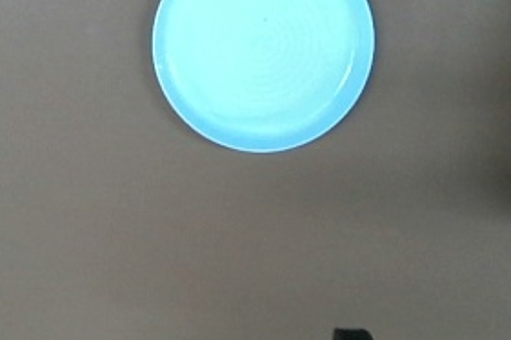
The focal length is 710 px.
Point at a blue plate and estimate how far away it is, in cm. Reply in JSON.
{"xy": [264, 31], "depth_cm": 60.7}
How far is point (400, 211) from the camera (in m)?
0.628
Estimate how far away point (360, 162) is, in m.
0.624
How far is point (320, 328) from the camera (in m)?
0.650
